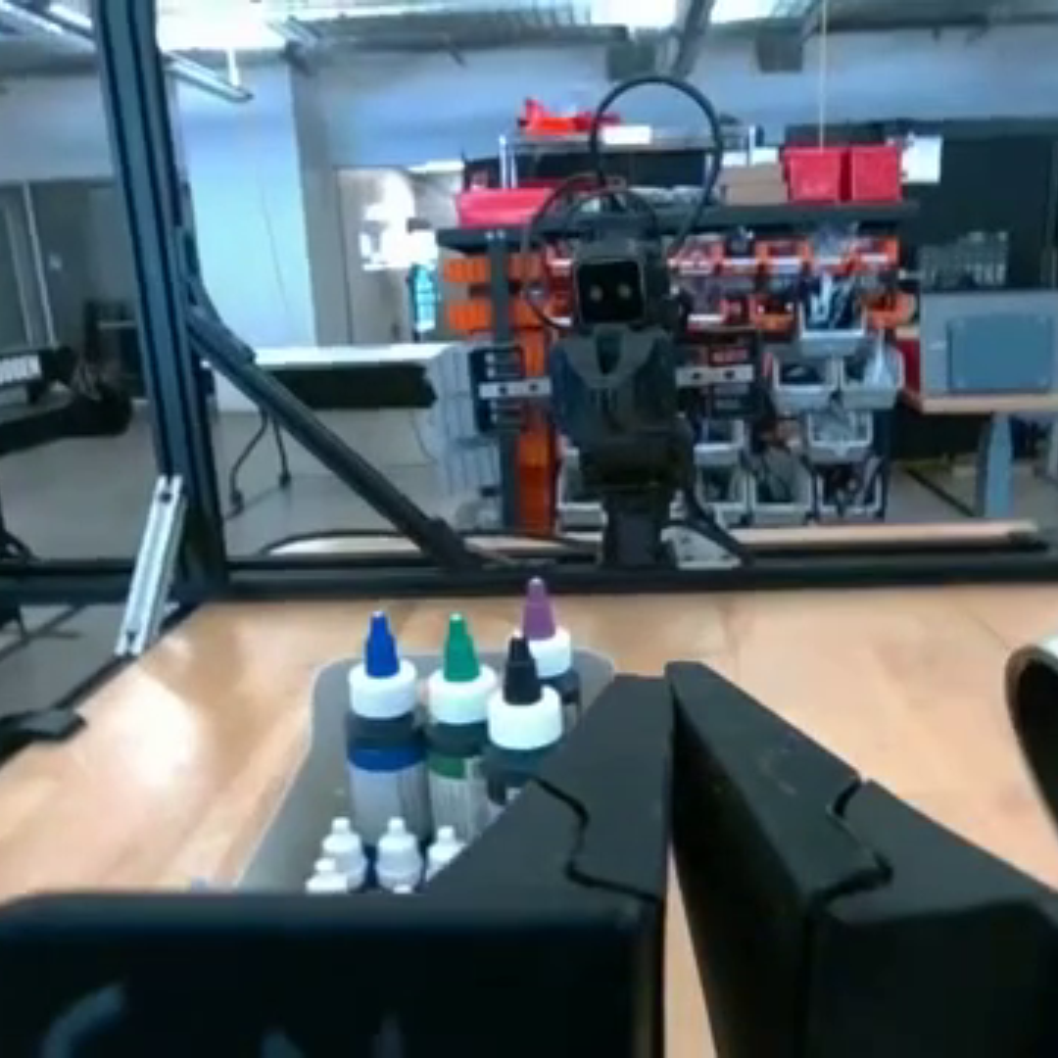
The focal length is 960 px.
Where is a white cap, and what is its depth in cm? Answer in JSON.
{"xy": [524, 724], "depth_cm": 36.7}
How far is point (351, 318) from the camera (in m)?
5.026
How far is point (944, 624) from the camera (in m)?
0.673
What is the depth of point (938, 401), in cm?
222.6
